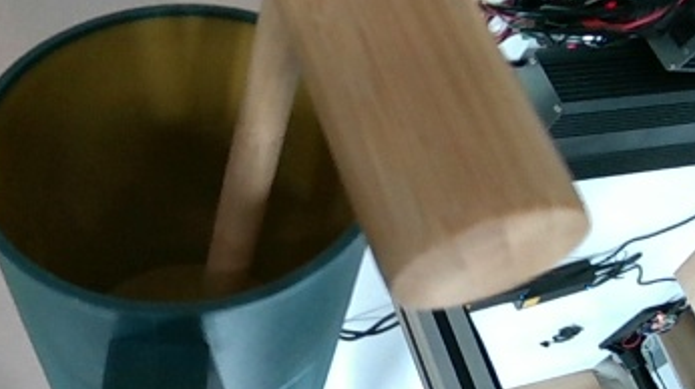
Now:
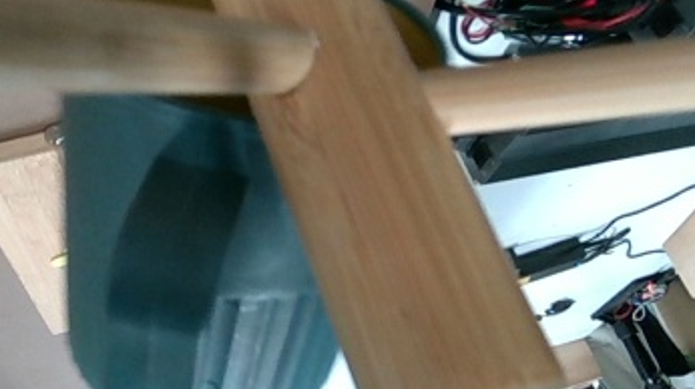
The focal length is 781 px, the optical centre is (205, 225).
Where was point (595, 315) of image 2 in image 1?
[603, 345]
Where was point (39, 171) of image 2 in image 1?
hidden
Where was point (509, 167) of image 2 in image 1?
hidden
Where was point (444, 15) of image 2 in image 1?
hidden
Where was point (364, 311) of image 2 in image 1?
[380, 143]
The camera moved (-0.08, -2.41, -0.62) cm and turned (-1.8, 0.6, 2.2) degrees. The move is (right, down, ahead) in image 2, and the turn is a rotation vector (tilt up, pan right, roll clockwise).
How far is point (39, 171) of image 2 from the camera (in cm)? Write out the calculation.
Match in image 1: hidden, so can't triangulate
Estimated depth ≈ 51.9 cm
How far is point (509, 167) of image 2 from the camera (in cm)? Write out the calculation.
Match in image 1: hidden, so can't triangulate
Estimated depth ≈ 65.2 cm
